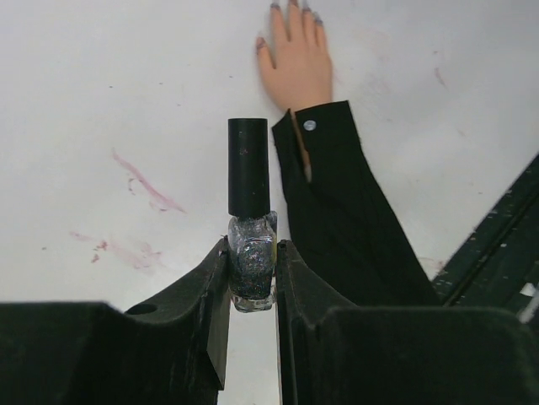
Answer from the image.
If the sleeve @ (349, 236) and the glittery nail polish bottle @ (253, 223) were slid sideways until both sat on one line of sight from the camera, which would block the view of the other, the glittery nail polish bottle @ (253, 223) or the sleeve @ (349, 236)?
The glittery nail polish bottle
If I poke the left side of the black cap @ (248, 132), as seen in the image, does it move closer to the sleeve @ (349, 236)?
Yes
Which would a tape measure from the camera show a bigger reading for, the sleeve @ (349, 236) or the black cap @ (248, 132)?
The sleeve
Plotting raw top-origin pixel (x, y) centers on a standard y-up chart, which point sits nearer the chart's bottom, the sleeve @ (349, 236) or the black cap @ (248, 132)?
The black cap
